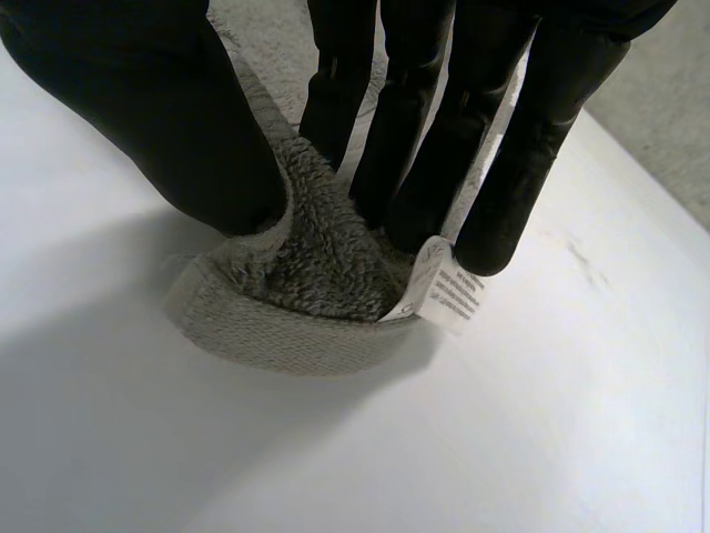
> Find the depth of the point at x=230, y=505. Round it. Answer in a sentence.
Looking through the camera, the point at x=230, y=505 is about 0.10 meters away.
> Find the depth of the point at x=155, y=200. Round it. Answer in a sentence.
Looking through the camera, the point at x=155, y=200 is about 0.14 meters away.
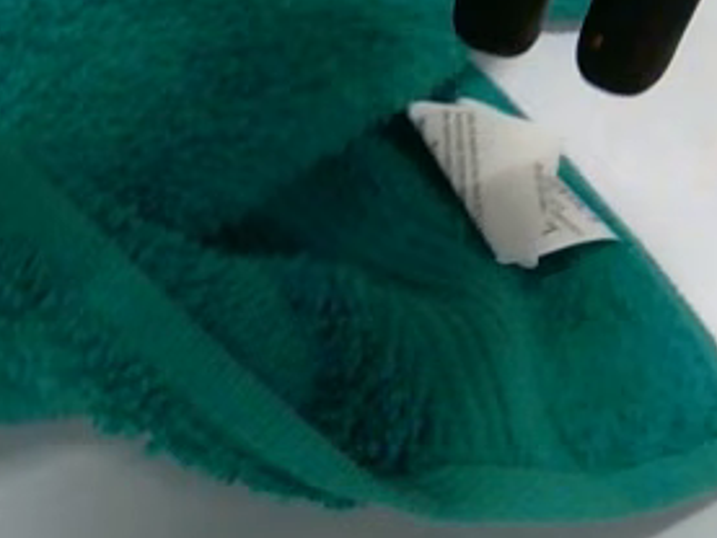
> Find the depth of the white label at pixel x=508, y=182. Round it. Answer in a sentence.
Looking through the camera, the white label at pixel x=508, y=182 is about 0.22 meters away.
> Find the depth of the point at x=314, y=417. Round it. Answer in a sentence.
Looking through the camera, the point at x=314, y=417 is about 0.17 meters away.
